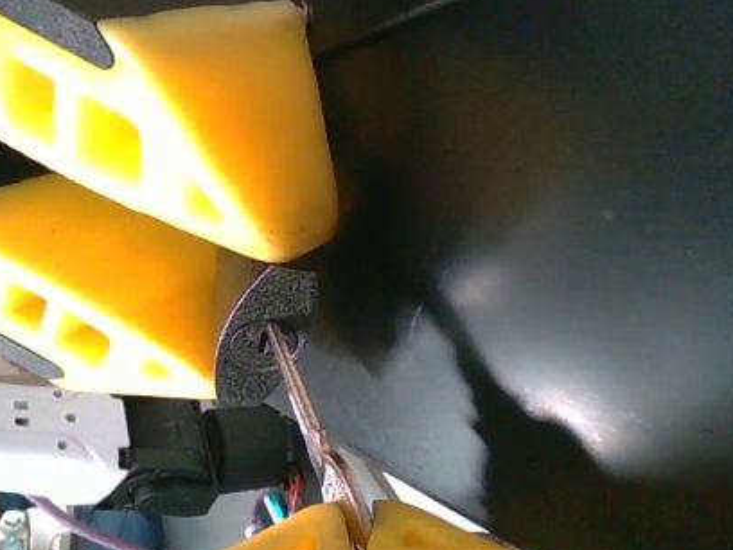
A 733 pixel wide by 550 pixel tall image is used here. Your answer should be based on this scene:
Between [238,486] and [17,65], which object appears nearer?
[17,65]

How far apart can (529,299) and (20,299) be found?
92 mm

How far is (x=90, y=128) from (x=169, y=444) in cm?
38.8

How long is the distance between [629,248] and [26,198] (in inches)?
4.25

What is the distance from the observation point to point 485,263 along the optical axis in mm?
84

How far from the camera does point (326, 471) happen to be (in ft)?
0.299

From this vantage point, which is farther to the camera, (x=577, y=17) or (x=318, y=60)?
(x=318, y=60)

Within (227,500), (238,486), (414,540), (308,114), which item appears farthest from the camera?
(227,500)

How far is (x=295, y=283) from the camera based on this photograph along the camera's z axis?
0.336ft

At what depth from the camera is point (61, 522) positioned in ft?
1.381

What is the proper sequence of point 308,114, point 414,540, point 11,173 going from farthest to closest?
1. point 11,173
2. point 308,114
3. point 414,540

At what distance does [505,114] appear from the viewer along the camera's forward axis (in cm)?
8.1

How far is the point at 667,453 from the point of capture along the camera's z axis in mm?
66

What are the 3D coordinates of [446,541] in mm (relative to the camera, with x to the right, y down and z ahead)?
(9, 30, 79)

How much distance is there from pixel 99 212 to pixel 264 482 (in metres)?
0.413

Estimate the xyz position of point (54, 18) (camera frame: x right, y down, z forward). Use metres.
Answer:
(-0.039, -0.032, 0.085)

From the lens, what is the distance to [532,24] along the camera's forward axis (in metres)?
0.076

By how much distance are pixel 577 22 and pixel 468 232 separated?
27mm

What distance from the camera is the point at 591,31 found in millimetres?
69

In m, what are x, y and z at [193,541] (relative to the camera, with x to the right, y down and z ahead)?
(-0.185, 0.284, 0.741)

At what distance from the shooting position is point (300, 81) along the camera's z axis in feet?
0.342

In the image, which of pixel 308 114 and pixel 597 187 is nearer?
pixel 597 187

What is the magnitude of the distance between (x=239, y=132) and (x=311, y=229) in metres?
0.017
